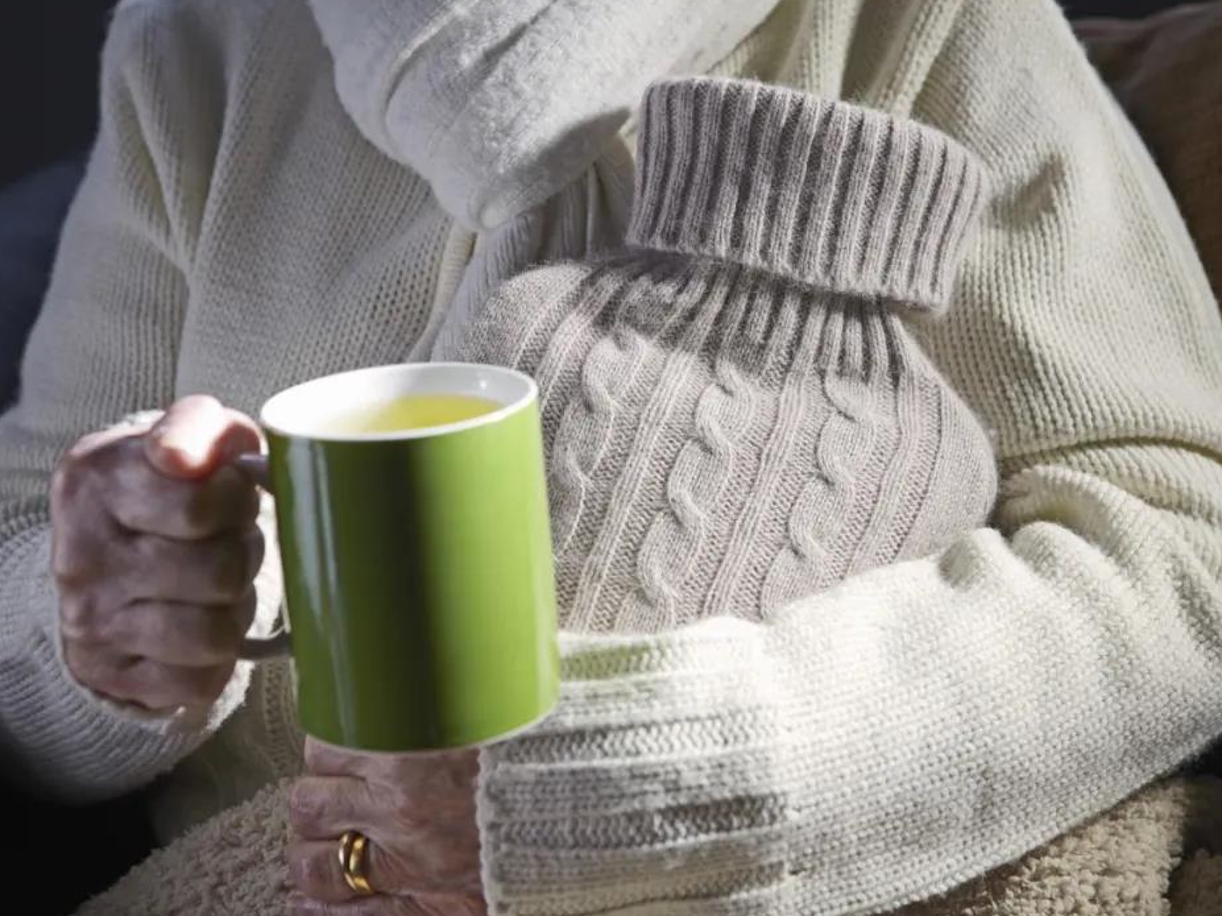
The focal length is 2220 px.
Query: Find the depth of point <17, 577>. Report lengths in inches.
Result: 35.0 inches
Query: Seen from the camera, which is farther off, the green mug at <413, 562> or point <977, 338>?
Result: point <977, 338>
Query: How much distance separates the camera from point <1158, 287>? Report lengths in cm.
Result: 88.9 centimetres
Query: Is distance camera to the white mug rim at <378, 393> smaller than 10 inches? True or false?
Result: false
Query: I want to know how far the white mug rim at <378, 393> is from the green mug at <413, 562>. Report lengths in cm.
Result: 6.9 centimetres
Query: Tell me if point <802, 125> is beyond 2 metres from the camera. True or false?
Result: false
